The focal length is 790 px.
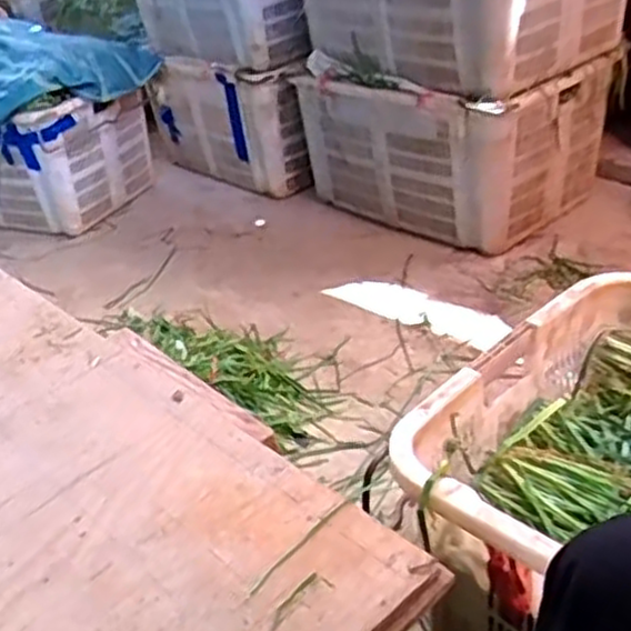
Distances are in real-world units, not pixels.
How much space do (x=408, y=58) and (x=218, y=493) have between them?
3.873 feet

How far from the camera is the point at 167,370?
111.8cm

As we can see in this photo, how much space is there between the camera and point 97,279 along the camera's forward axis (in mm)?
1802

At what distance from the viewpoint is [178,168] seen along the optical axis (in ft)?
7.751

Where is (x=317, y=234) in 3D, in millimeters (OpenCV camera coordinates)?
(2, -197, 1959)

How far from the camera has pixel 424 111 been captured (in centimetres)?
161.7

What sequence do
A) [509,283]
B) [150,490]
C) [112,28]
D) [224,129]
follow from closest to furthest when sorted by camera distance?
[150,490] → [509,283] → [224,129] → [112,28]

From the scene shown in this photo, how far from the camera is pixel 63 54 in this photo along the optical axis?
6.301ft

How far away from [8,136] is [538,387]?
1483 millimetres

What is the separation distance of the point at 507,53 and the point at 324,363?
0.656m

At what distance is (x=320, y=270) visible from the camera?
6.156ft

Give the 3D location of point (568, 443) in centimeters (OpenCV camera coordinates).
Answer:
(28.3, 14.5, 91.0)

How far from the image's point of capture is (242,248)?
1892mm

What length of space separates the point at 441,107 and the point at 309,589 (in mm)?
1174

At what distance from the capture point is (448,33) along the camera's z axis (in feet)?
4.926

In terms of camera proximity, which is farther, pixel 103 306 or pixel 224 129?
pixel 224 129

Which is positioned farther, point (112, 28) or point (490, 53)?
point (112, 28)

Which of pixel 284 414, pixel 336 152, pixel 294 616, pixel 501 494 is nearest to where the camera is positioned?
pixel 294 616

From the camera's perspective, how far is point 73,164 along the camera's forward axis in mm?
1980

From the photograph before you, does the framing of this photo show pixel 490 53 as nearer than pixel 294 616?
No

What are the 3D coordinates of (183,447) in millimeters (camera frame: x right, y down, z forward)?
(-129, 129, 763)

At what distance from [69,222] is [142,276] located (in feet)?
1.329

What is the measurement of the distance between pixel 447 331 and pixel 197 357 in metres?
0.476
